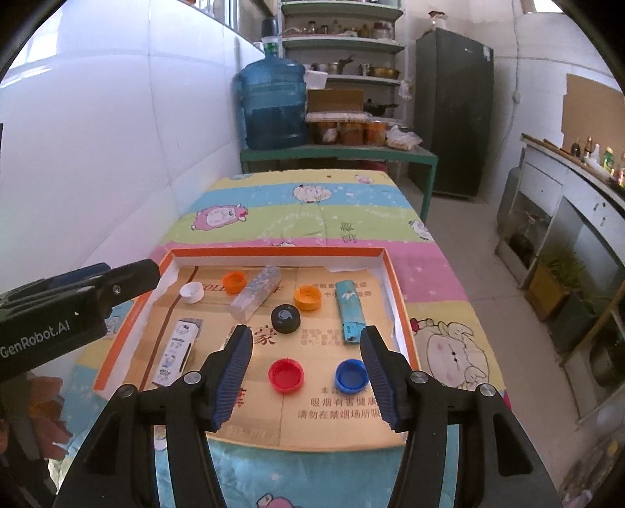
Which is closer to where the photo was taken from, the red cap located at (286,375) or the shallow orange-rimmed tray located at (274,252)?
The red cap, it seems.
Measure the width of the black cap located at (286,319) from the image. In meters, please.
About 0.030 meters, judging by the image.
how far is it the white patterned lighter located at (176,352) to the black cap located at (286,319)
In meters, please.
0.118 meters or so.
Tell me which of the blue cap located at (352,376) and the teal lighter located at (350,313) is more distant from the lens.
The more distant is the teal lighter.
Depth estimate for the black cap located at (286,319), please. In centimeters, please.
23.3 centimeters from the camera.
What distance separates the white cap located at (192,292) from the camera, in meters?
Estimated at 0.266 meters.
